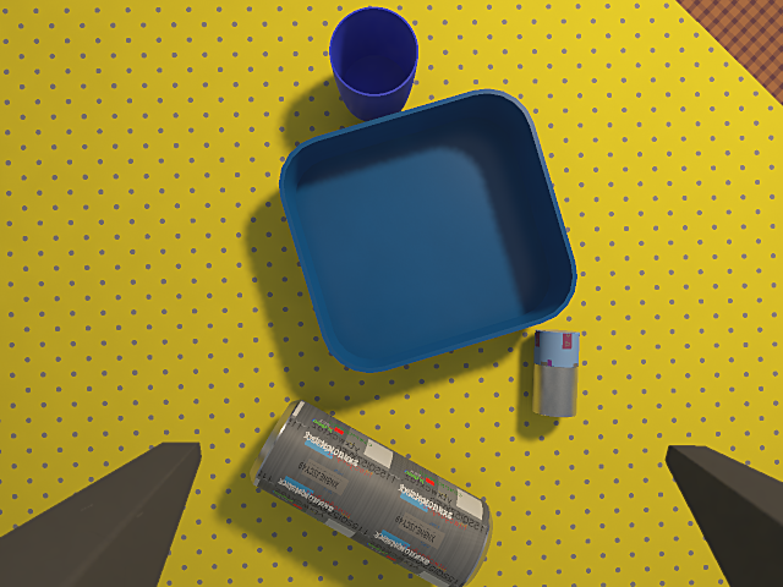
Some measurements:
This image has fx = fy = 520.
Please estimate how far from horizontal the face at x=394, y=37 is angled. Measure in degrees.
~88 degrees.
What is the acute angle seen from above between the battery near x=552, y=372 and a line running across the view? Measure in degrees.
~88 degrees.
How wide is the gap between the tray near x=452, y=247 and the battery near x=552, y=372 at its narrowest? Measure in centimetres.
~0.8 centimeters.
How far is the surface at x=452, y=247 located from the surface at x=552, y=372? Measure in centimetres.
~9.6 centimeters.
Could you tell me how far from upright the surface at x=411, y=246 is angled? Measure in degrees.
~90 degrees.
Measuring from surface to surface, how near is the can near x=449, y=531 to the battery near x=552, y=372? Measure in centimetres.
~6.0 centimeters.
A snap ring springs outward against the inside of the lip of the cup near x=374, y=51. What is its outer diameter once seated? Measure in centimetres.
~4.6 centimeters.
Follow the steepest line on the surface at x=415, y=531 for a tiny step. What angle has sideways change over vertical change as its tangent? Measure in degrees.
~85 degrees.
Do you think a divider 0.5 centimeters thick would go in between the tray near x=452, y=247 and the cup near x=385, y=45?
Yes.
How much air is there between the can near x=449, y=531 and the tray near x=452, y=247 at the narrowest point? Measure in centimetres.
~3.2 centimeters.
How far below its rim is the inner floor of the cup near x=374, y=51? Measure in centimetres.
~4.9 centimeters.
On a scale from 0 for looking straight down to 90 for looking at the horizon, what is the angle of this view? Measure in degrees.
~1 degree.
